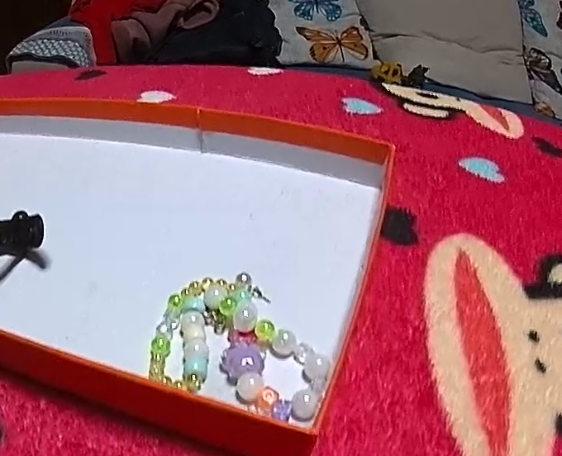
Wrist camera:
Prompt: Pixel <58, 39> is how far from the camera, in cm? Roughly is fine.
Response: Depth: 124 centimetres.

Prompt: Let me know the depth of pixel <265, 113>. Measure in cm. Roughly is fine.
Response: That's 37 centimetres.

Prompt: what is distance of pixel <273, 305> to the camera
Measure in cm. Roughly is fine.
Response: Pixel <273, 305> sits about 21 centimetres away.

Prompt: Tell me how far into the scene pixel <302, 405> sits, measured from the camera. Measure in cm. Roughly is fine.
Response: Somewhere near 16 centimetres.

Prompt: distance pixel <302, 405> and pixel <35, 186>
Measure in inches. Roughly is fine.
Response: I'd say 8 inches.

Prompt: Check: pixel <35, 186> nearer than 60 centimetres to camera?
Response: Yes.

